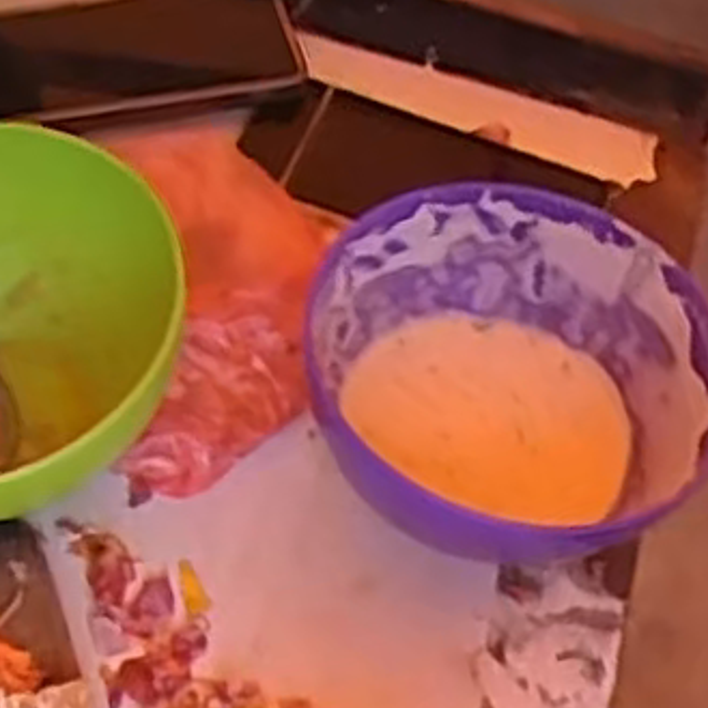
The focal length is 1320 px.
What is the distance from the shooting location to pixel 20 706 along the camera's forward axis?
1.364 ft

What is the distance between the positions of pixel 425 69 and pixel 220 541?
28.8 centimetres

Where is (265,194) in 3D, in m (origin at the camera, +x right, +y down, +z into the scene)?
(-0.039, -0.068, 0.582)

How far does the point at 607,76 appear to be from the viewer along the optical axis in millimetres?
667

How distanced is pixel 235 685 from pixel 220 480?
8.7cm

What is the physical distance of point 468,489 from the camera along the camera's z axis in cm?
49.4

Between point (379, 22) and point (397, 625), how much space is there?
12.33 inches

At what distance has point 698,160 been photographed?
0.67m

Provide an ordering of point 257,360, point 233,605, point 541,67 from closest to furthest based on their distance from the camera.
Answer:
point 233,605 → point 257,360 → point 541,67

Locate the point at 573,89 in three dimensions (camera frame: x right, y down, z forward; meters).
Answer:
(0.103, -0.124, 0.670)

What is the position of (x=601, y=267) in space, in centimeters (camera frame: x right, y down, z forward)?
(9.3, -3.1, 52.7)

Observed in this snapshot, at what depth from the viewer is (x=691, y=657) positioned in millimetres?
1345

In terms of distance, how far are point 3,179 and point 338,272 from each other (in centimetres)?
13.0

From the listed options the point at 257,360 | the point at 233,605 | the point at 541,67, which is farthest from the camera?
the point at 541,67

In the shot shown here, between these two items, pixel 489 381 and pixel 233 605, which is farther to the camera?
pixel 489 381

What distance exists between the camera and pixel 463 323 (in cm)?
54.4

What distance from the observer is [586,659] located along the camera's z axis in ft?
1.60

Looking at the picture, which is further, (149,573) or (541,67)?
(541,67)

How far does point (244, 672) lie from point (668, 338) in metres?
0.20

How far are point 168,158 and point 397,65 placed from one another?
0.16 meters

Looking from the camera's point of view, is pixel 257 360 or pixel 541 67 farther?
pixel 541 67

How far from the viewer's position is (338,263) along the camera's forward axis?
499 mm

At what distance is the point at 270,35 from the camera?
692 mm
